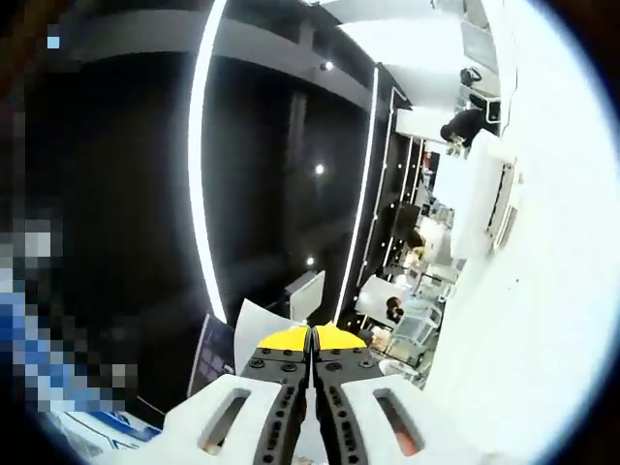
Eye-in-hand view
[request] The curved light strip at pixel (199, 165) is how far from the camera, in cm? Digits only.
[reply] 131.5
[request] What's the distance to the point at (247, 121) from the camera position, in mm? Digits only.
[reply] 1876
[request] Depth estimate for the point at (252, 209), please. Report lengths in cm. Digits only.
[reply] 236.0
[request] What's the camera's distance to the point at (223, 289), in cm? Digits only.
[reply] 237.7
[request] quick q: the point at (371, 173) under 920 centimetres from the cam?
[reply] Yes
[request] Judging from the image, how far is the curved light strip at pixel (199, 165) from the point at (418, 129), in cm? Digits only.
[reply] 510.1
